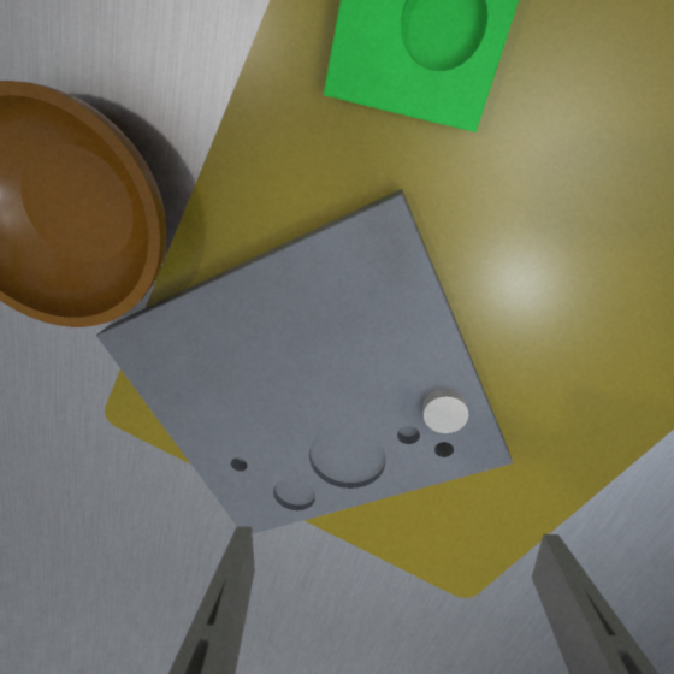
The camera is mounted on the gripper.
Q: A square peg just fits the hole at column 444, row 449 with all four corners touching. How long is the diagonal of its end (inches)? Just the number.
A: 0.4
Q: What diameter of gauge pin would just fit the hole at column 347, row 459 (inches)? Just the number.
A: 1.6
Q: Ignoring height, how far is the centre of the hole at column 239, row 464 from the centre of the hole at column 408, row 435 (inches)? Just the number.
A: 3.7
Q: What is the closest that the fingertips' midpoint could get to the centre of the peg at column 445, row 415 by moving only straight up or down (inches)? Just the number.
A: 1.5
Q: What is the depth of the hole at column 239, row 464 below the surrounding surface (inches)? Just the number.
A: 0.3
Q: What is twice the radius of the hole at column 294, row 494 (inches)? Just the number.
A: 0.9
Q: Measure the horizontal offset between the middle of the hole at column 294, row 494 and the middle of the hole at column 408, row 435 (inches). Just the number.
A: 3.0
